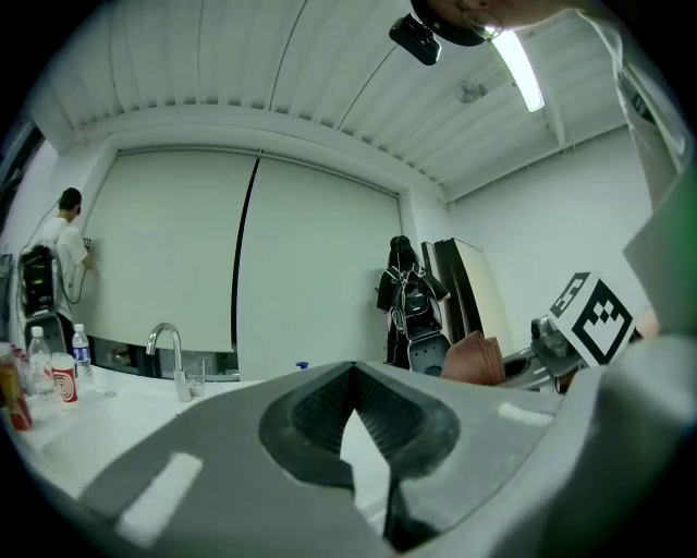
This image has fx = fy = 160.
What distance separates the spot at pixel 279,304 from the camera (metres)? 1.15 m
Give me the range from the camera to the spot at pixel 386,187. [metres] 1.87 m
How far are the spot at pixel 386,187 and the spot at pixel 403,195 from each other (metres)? 0.24 m
